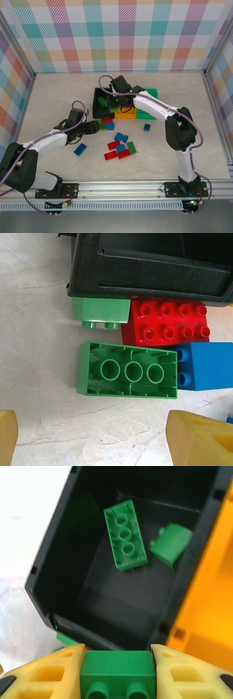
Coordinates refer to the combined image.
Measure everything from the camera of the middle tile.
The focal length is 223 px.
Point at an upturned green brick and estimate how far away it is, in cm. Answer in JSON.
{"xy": [127, 370], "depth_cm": 14.7}
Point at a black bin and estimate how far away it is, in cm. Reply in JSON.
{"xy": [150, 275], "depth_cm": 12.7}
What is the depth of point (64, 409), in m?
0.143
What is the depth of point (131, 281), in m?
0.126
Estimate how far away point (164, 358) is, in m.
0.150
